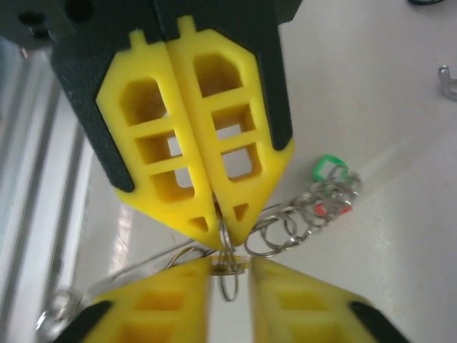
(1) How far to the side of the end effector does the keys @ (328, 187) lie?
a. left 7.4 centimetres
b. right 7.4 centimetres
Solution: b
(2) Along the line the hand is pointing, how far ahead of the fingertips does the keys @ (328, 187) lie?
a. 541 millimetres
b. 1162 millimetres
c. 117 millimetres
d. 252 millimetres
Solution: c
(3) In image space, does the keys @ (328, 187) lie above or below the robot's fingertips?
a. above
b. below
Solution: a
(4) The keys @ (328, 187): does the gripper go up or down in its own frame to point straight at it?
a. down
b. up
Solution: a
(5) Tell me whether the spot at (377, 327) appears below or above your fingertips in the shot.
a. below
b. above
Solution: a
